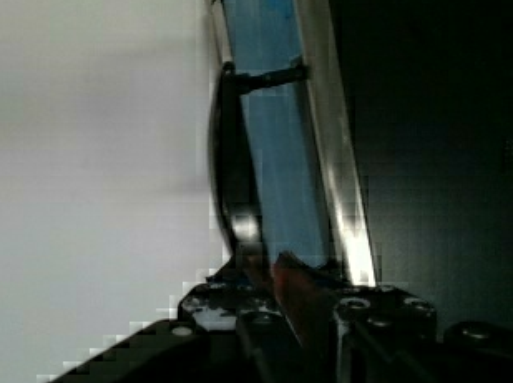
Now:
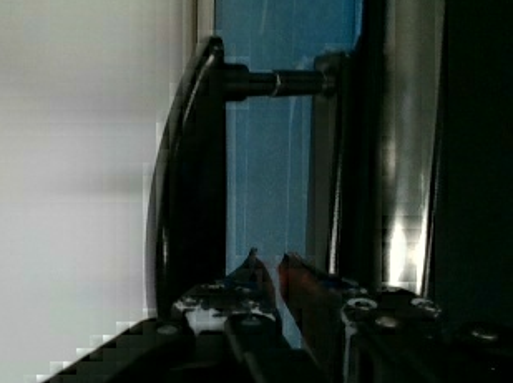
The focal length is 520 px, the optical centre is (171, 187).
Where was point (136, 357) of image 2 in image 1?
on the gripper
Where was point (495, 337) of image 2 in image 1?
on the gripper
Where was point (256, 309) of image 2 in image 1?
on the gripper
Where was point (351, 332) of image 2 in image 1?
on the gripper
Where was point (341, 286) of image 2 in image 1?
on the gripper
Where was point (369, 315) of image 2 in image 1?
on the gripper
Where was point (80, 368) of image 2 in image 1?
on the gripper
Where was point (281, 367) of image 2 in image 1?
on the gripper
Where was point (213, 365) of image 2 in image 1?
on the gripper
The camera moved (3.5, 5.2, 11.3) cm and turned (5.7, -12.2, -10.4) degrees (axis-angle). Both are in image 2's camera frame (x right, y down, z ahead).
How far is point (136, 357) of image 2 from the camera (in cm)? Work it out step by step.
Match in image 1: it moves with the camera, so can't triangulate
Depth ≈ 9.8 cm
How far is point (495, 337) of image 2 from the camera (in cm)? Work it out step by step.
Match in image 1: it moves with the camera, so can't triangulate
Depth ≈ 10.9 cm
